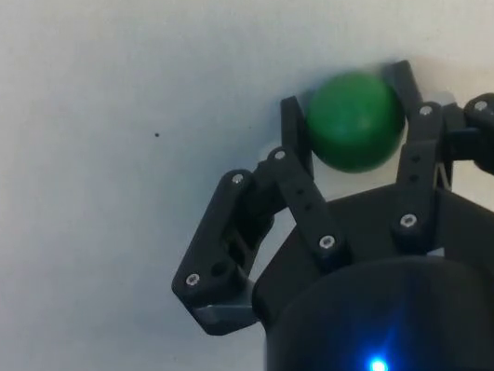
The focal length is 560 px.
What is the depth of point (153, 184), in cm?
30.2
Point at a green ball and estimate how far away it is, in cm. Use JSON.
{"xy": [355, 122], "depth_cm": 23.1}
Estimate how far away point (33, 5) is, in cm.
24.2
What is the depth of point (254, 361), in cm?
40.2
